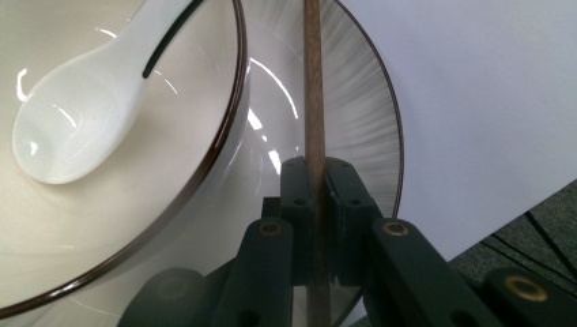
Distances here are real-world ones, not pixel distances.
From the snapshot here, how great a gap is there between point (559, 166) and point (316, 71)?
0.407 ft

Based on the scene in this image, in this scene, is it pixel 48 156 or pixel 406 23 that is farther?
pixel 406 23

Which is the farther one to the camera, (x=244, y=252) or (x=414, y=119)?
(x=414, y=119)

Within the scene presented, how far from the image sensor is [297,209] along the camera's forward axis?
3.07 inches

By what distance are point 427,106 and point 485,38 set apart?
5.0cm

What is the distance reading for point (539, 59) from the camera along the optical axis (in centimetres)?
14.8

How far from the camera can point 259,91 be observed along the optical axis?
0.455 feet

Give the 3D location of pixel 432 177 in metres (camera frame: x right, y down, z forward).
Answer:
(0.066, 0.007, 0.135)

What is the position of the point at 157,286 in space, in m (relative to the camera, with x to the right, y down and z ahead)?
(-0.025, 0.024, 0.056)

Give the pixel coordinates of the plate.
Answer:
(368, 123)

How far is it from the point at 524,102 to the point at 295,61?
0.369 ft

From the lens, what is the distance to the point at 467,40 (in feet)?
0.490

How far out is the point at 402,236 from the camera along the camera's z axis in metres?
0.068

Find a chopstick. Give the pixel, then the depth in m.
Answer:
(313,87), 0.107 m

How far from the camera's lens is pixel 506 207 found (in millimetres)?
132

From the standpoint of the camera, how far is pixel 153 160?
0.125 m

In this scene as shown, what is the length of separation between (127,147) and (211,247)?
0.189 feet

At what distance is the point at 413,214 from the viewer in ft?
0.431

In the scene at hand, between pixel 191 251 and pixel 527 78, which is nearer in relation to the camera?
pixel 191 251
